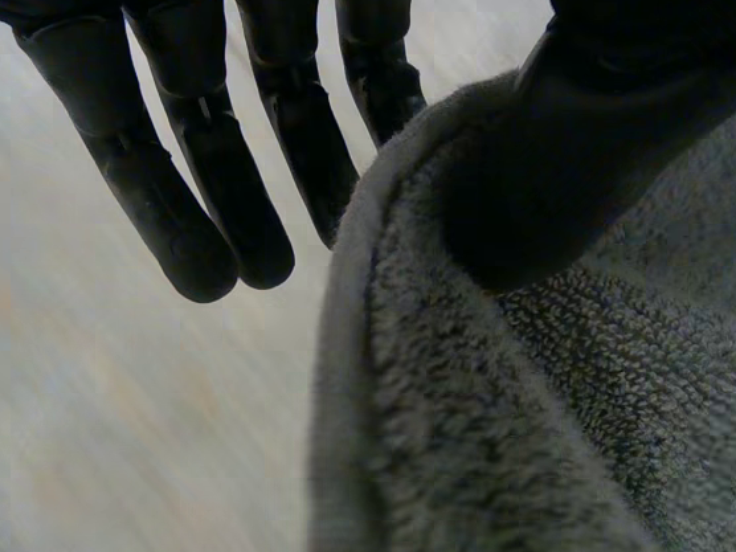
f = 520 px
Figure out the depth difference between the spot at pixel (502, 57) and the closer spot at pixel (115, 428) Answer: 207mm
How far apart, point to point, are the spot at pixel (502, 57) and the spot at pixel (511, 66)? Answer: 17mm
How far does the camera sit from the spot at pixel (23, 229)? Answer: 487mm
